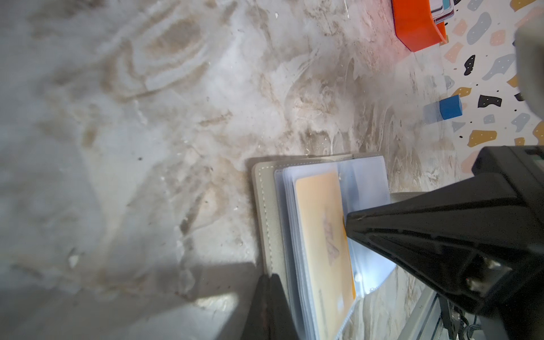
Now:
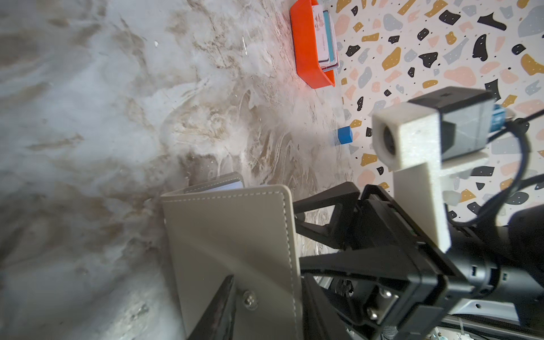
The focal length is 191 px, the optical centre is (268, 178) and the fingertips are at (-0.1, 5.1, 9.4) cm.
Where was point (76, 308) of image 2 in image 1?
[236, 275]
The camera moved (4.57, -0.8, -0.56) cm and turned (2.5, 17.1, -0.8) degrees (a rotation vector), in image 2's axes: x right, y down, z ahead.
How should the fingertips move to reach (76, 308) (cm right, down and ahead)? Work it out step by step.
In image 1: (236, 275)
Lens distortion: small
Without the rotation = (236, 275) rotated by (-2.5, -17.1, 0.8) degrees = (169, 296)
Disparity in x = 169 - 76 = 93 px
Pixels from centre = 169 - 268 = -99 px
Depth = (focal length * move right - pixels from centre * move ahead) / disparity = (191 * 4.57 - (-99) * (-0.56)) / 93 = (872.87 - 55.44) / 93 = 817.43 / 93 = 8.8 cm
Right of the camera ~ -8.9 cm
Down from the camera ~ 5.6 cm
Offset = (right, down, depth) - fingertips = (-8.9, 5.6, 8.8) - (-0.1, 5.1, 9.4) = (-8.8, 0.5, -0.6) cm
Would the fingertips close on that exact spot? no
